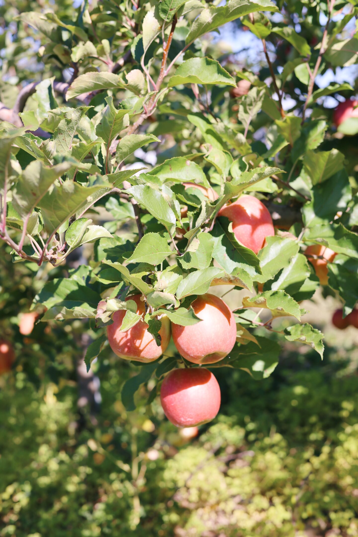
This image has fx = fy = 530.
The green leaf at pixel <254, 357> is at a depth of 61.6 cm.
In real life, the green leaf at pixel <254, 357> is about 8.5 cm long.
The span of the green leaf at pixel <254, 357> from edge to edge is 4.5 cm.
